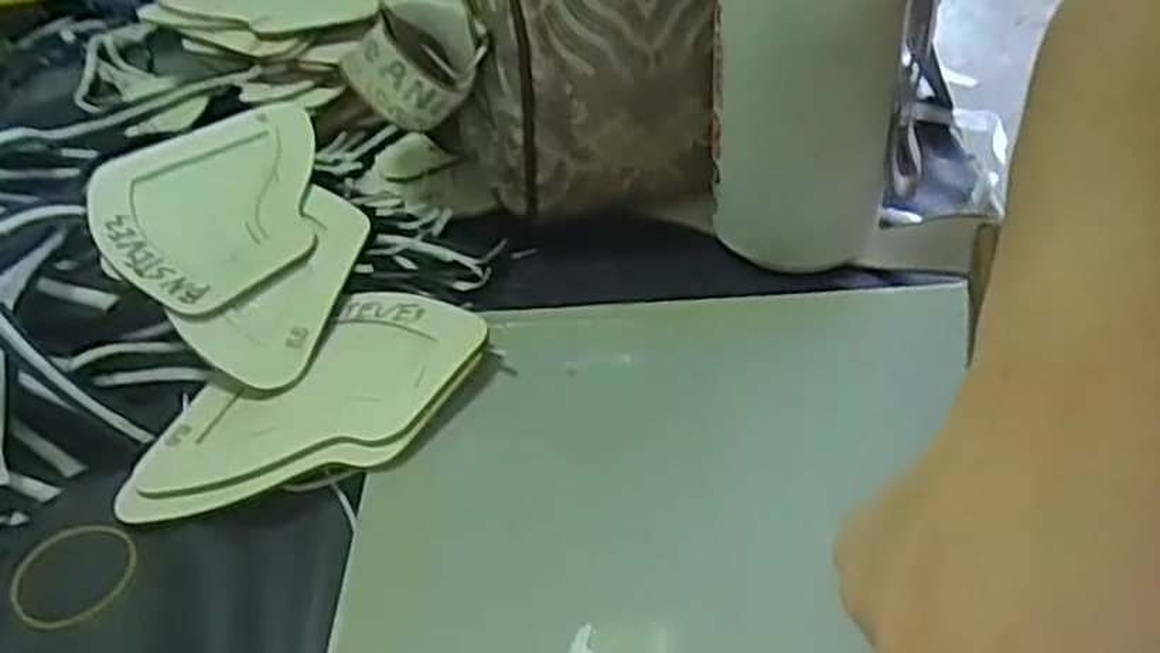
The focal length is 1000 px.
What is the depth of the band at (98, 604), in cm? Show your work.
Edges: (10, 605), (135, 542)
Physical size ≈ 5.1 cm
Size in the image = √((135 - 10)² + (605 - 542)²) = 140 px
Distance from the camera = focal length · physical size / size in the image = 1000 · 5.1 / 140 = 36.4 cm
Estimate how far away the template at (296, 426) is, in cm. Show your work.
Edges: (121, 522), (474, 314)
Physical size ≈ 16.5 cm
Size in the image = √((474 - 121)² + (522 - 314)²) = 410 px
Distance from the camera = focal length · physical size / size in the image = 1000 · 16.5 / 410 = 40.2 cm
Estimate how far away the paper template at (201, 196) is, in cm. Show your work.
Edges: (88, 226), (315, 142)
Physical size ≈ 11.4 cm
Size in the image = √((315 - 88)² + (226 - 142)²) = 242 px
Distance from the camera = focal length · physical size / size in the image = 1000 · 11.4 / 242 = 47.1 cm
